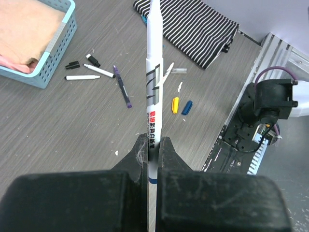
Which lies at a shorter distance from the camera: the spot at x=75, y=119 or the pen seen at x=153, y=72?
the pen seen at x=153, y=72
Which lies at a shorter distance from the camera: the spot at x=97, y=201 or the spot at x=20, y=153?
the spot at x=97, y=201
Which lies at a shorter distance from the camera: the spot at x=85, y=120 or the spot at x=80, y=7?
the spot at x=85, y=120
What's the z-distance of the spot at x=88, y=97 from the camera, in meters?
0.455 meters
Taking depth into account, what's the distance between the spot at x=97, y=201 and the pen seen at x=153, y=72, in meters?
0.087 meters
